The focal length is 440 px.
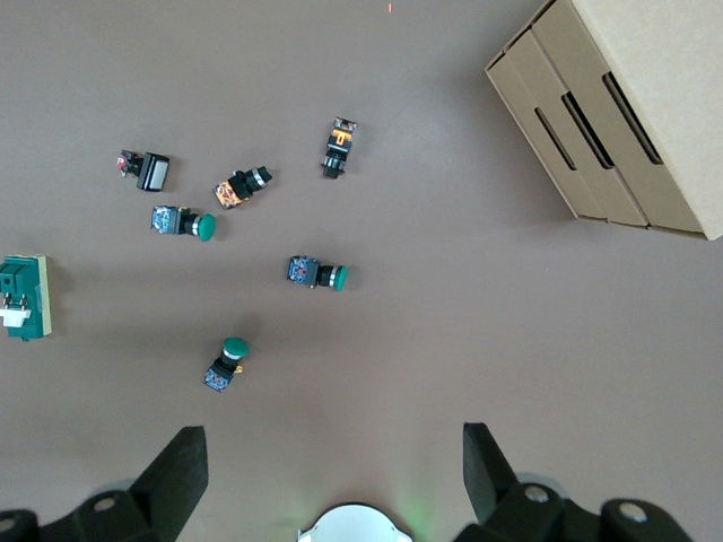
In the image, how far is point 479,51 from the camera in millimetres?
570

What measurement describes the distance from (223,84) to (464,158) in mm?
343

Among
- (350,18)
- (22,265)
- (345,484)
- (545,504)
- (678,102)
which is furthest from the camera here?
(345,484)

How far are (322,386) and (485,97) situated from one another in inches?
18.70

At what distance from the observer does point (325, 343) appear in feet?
2.15

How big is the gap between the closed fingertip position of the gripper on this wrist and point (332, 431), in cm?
55.5

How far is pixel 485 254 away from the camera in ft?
2.05

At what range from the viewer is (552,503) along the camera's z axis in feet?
0.33

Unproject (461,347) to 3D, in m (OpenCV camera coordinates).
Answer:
(0.145, 0.111, 0.652)

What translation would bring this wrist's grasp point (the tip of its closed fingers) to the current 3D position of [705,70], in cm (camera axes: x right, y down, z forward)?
(27.7, -21.7, 17.4)

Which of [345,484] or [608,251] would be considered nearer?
[608,251]

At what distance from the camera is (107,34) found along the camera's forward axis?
57.8 cm

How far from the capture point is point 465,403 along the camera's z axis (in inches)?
26.36

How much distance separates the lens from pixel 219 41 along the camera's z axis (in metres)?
0.58

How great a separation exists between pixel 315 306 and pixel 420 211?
8.06 inches

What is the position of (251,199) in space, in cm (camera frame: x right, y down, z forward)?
(-15.9, -10.4, 61.6)

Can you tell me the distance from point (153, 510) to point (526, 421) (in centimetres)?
66.1

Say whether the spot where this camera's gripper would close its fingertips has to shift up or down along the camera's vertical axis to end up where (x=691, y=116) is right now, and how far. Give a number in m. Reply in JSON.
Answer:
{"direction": "up", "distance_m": 0.184}

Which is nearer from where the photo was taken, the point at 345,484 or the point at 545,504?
the point at 545,504

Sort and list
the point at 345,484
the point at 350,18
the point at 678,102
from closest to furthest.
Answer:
1. the point at 678,102
2. the point at 350,18
3. the point at 345,484

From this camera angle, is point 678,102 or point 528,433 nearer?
point 678,102

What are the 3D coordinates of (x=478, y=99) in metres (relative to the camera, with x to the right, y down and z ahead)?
(0.153, -0.232, 0.582)

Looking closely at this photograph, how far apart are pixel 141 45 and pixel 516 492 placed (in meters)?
0.68

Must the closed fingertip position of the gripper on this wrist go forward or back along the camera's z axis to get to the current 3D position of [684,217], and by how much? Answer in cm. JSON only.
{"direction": "forward", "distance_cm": 21.2}

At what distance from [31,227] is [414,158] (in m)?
0.56

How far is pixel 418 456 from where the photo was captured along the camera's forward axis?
0.69 m

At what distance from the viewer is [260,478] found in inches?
27.66
